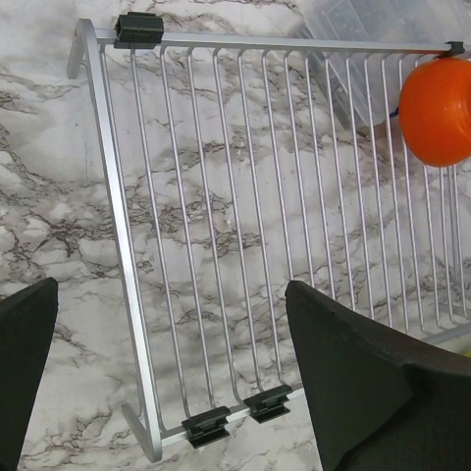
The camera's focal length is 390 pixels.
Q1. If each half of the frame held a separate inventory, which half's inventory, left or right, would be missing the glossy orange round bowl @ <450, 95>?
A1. left

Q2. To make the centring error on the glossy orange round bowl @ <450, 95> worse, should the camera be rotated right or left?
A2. left

